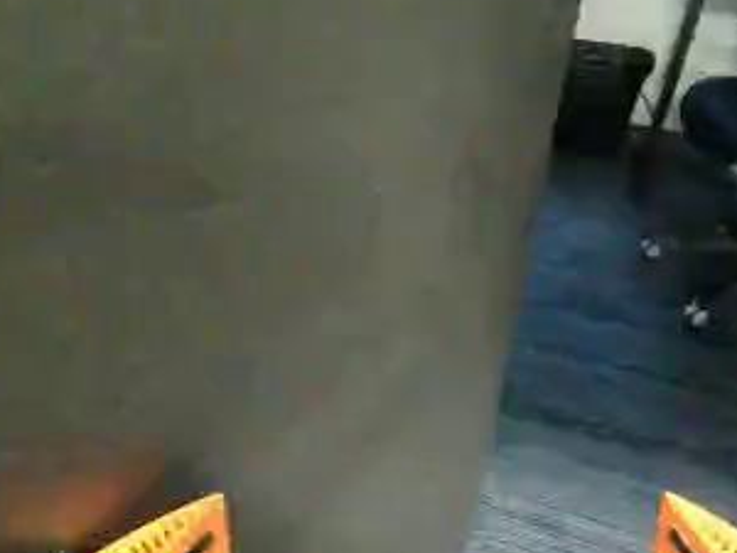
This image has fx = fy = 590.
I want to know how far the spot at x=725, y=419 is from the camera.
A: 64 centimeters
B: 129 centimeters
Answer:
B
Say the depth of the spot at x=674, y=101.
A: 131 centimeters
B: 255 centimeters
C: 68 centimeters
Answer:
B
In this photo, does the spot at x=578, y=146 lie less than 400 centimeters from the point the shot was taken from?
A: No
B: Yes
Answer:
B
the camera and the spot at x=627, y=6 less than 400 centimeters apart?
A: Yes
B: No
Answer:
A
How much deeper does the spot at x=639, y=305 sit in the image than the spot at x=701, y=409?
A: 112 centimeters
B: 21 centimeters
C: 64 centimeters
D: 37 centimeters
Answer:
D
